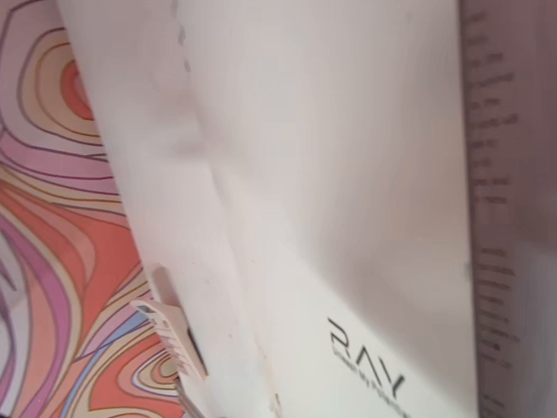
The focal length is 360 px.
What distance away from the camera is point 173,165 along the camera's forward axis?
393 mm

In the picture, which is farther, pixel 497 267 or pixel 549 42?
pixel 497 267

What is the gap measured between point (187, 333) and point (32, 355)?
30.4cm

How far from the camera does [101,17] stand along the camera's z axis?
45.6cm

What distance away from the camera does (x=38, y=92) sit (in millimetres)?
655

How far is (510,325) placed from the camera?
124mm

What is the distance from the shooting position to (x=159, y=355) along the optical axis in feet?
2.502

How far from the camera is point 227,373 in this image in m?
0.455

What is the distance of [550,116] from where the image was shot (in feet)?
0.326

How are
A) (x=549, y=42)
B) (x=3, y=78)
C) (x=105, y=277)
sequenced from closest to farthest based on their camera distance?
(x=549, y=42) → (x=3, y=78) → (x=105, y=277)

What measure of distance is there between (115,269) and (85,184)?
0.150 m

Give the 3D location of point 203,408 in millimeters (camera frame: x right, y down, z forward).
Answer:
(-124, 327, 631)

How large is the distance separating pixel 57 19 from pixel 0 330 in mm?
469

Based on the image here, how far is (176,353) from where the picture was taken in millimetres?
566

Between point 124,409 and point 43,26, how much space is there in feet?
2.093

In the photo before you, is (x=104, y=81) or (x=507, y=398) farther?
(x=104, y=81)

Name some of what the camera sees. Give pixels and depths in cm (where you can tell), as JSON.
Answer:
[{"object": "files", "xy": [554, 195], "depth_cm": 10.3}, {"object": "cover", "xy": [323, 195]}]

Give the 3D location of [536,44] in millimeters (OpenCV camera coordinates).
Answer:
(79, -47, 99)
